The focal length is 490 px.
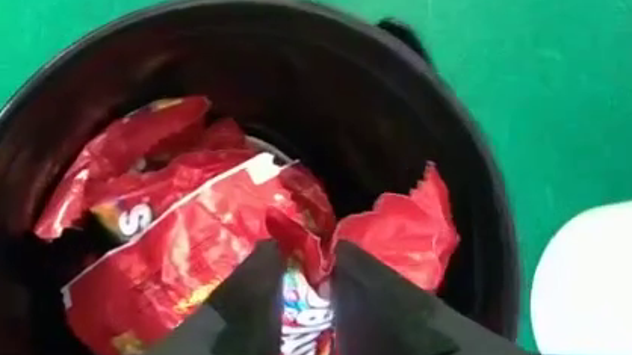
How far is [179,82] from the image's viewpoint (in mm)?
146

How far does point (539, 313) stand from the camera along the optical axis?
266mm

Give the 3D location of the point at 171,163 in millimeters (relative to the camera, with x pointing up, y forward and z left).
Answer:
(4, 151, 46)

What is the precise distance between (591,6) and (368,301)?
28.4cm

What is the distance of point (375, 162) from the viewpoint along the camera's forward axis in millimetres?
173

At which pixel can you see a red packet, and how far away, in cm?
[300, 327], 14.8 cm

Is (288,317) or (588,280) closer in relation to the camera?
(288,317)

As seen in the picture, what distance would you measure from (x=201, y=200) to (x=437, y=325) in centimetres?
8.9

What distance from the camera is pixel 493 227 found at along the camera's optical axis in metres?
0.14

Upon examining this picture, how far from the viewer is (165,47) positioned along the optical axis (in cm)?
12.9

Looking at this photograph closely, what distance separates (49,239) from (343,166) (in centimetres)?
10.3

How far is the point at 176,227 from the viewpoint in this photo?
142mm

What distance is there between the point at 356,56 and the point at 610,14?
0.750 ft

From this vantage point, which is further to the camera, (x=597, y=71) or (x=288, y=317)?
(x=597, y=71)

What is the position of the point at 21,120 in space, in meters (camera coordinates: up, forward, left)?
(0.014, 0.111, 0.071)

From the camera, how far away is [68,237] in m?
0.15

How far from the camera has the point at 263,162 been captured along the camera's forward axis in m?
0.14

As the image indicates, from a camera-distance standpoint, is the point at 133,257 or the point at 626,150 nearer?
the point at 133,257
